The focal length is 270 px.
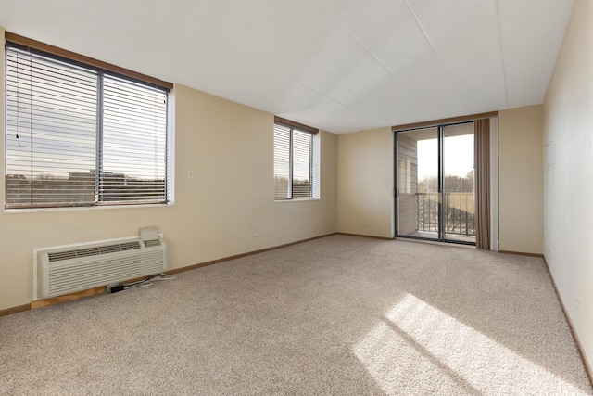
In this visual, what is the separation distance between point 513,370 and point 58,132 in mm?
4257

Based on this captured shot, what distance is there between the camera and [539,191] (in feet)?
14.2

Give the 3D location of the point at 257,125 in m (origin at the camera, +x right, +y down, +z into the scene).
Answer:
(-0.68, -1.25, 4.67)

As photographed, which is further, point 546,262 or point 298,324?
point 546,262

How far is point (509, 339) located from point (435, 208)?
398cm

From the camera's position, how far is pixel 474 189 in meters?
5.00

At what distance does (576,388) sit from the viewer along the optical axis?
1479 millimetres

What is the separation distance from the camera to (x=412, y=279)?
3324mm

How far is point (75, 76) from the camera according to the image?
287 centimetres

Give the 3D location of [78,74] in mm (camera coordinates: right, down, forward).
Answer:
(-2334, -1318, 2885)

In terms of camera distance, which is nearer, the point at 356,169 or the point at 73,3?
the point at 73,3

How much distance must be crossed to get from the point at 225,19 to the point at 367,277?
311 centimetres

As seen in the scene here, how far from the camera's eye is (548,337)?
78.5 inches

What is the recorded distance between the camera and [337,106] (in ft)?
14.5

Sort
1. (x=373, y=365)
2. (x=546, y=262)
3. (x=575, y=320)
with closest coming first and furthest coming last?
(x=373, y=365) → (x=575, y=320) → (x=546, y=262)

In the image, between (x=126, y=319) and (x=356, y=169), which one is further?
(x=356, y=169)

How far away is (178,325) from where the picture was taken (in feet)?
7.13

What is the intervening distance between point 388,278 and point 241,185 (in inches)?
102

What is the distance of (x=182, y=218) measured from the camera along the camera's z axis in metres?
3.66

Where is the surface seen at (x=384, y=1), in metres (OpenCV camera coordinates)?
(0.66, -1.47, 2.02)

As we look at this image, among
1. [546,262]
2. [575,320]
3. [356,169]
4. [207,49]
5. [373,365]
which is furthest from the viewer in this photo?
[356,169]

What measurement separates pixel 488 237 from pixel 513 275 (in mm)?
1625

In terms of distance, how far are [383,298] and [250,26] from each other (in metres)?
2.84
